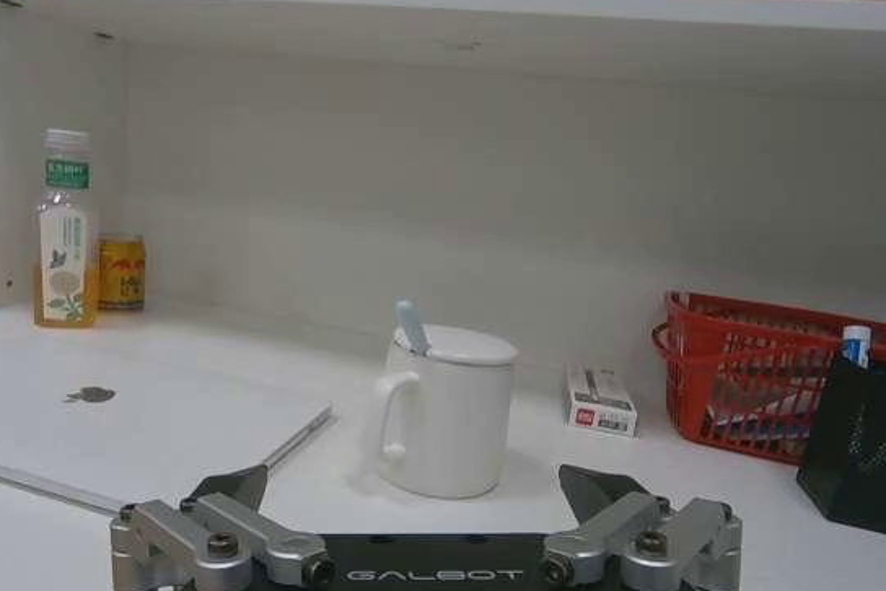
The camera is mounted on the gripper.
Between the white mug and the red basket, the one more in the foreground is the white mug.
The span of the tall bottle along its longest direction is 20.0 cm.
